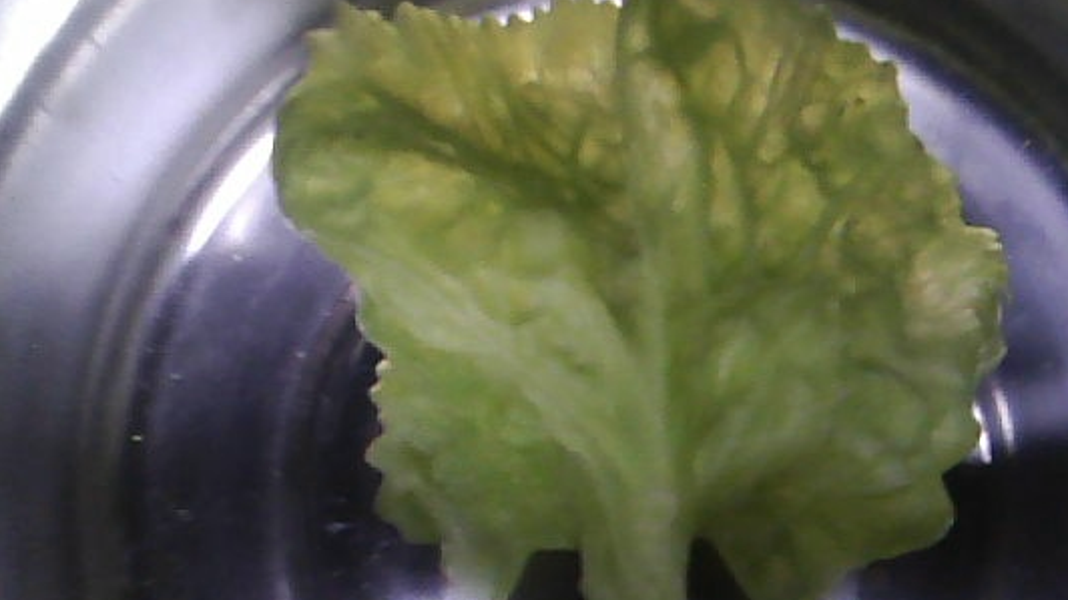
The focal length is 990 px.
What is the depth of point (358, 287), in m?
0.110
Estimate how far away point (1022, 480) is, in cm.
14.7
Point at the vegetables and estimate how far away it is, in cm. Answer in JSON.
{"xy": [639, 306], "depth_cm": 10.5}
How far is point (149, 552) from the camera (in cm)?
14.7
